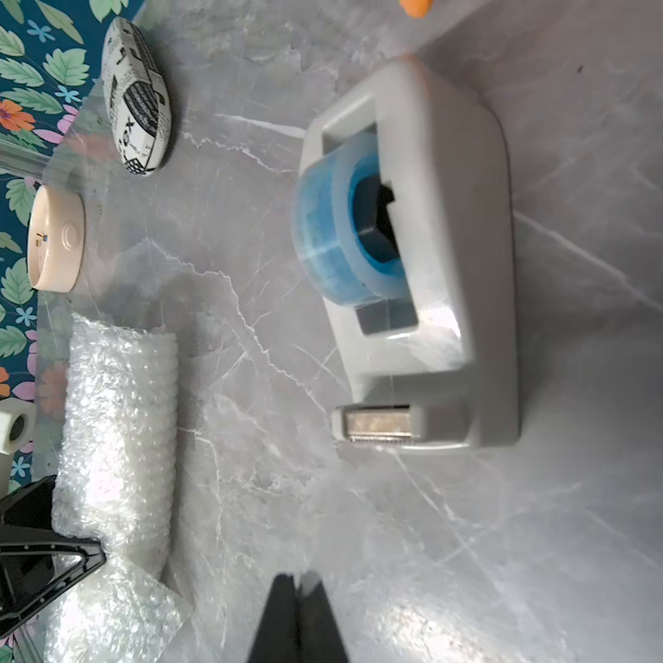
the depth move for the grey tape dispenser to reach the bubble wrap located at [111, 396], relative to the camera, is farther
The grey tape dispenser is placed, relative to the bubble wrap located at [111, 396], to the right in this shot.
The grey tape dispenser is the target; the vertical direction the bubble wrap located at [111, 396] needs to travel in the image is up.
